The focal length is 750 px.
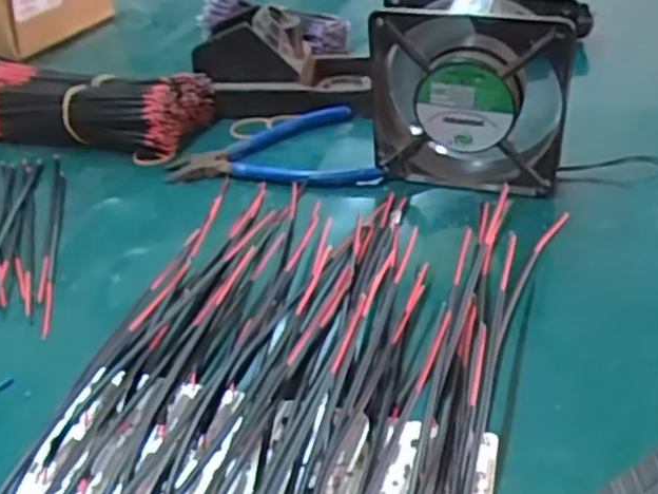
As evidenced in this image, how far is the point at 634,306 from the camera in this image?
0.396m

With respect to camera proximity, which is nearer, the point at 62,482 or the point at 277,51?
the point at 62,482

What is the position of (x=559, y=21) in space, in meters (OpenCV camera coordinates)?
(0.129, -0.126, 0.419)

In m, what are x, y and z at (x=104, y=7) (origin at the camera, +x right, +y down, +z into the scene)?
(-0.258, -0.275, 0.865)

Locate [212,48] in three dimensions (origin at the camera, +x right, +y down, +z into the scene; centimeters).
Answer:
(-9.3, -15.8, 59.7)

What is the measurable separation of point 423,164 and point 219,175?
5.66 inches

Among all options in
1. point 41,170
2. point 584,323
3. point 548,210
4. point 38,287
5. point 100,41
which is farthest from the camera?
point 100,41

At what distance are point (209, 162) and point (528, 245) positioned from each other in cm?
23.2

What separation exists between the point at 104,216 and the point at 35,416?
0.180m

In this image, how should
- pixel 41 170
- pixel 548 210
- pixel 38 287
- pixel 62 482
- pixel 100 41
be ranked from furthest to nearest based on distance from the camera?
1. pixel 100 41
2. pixel 41 170
3. pixel 548 210
4. pixel 38 287
5. pixel 62 482

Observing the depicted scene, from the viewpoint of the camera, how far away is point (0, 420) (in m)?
0.356

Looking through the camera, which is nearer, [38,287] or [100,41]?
[38,287]

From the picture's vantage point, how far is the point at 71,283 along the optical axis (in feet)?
1.441

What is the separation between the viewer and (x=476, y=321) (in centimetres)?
38.6

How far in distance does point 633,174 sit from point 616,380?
0.204 m

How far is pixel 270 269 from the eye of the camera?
42.5cm

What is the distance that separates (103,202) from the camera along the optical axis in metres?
0.519

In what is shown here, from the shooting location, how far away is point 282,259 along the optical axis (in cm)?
43.6

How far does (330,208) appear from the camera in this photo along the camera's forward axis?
0.514 metres

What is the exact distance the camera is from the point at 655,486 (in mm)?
167

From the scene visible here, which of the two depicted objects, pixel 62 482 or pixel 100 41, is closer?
pixel 62 482

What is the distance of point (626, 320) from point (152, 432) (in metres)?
0.244

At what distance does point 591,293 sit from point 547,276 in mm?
25
